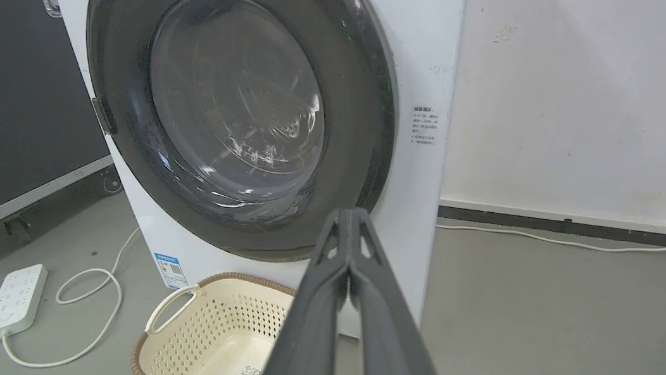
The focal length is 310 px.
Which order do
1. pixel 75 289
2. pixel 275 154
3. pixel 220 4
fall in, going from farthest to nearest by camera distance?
1. pixel 75 289
2. pixel 275 154
3. pixel 220 4

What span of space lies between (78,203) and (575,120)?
70.14 inches

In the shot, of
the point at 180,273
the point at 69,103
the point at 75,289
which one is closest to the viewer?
the point at 180,273

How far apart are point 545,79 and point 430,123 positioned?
0.600 m

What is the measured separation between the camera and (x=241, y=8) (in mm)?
407

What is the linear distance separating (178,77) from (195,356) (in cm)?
52.3

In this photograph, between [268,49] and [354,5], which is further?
[268,49]

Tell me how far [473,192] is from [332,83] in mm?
739

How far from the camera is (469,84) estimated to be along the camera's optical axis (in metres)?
0.828

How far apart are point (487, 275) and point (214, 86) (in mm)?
766

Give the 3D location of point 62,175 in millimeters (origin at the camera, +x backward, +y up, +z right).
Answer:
(-1077, 41, -946)

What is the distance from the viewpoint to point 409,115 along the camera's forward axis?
0.381m

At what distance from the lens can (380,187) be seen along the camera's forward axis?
1.263 feet

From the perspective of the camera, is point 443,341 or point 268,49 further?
point 443,341

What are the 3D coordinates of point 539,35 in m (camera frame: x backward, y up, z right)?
(-0.727, 0.367, 0.495)

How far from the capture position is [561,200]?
2.846 ft

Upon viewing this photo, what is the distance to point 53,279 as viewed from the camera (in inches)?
34.31

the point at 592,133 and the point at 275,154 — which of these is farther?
the point at 592,133

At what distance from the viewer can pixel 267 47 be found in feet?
1.416

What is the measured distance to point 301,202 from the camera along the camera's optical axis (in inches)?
18.31

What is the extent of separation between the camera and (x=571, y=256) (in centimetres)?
82.5

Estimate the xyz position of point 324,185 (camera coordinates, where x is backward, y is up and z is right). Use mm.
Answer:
(-435, 2, -12)

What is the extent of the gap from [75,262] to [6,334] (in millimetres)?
270
